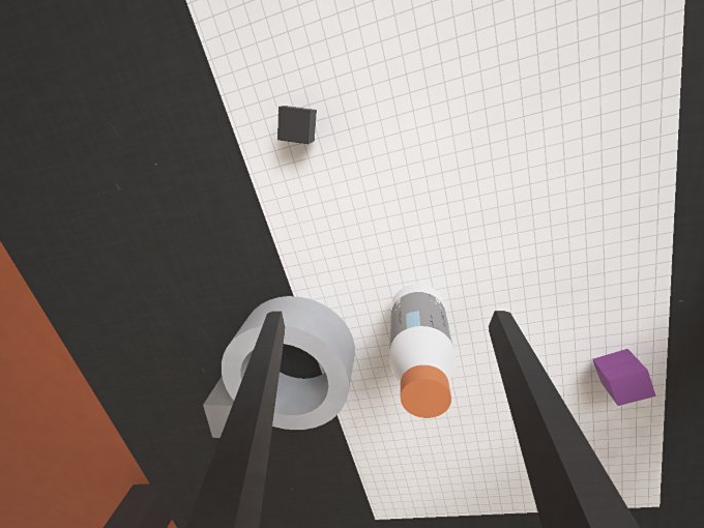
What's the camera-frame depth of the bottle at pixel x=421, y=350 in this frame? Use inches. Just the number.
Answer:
9.3
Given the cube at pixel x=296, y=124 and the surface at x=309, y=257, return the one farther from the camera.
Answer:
surface at x=309, y=257
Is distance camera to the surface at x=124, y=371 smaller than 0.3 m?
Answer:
nope
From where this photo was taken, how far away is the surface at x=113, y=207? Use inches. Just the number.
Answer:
12.6
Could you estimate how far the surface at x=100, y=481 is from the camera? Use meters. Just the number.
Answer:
1.634
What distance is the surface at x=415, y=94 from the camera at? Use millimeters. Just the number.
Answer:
258
